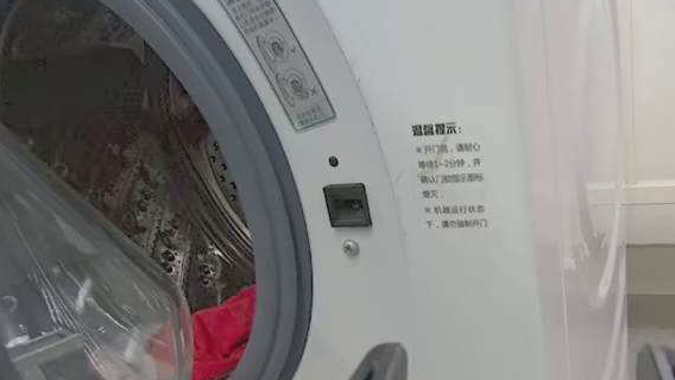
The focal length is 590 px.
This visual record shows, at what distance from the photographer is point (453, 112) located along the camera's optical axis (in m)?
0.235

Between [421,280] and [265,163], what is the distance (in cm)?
10.0

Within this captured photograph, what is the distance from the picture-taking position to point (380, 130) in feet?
0.832

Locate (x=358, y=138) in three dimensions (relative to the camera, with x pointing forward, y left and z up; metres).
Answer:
(0.281, -0.010, 0.024)

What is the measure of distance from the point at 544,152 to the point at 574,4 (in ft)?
0.349

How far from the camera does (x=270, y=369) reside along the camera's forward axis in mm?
354

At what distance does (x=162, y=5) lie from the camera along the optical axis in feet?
1.021

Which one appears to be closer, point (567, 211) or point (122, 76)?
point (567, 211)

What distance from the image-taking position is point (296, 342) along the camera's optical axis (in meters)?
0.342

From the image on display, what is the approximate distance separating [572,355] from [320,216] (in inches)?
6.08

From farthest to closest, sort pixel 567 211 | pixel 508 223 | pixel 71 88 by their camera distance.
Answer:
pixel 71 88, pixel 567 211, pixel 508 223

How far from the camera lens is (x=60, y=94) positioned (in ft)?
1.992

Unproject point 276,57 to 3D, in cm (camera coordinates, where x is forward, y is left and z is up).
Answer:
(29.1, 2.6, 5.9)

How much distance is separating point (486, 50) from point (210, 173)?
1.853 ft

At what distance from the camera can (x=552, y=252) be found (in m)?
0.258

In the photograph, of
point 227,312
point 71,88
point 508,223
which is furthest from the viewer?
point 71,88

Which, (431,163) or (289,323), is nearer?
(431,163)

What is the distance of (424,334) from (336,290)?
0.061 m

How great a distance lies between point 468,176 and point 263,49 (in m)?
0.116

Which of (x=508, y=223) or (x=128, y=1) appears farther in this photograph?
(x=128, y=1)

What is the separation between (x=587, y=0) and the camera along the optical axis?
1.125 ft

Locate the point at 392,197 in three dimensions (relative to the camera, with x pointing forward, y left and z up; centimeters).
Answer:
(26.3, -2.4, -0.3)

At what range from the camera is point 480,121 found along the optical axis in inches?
9.08
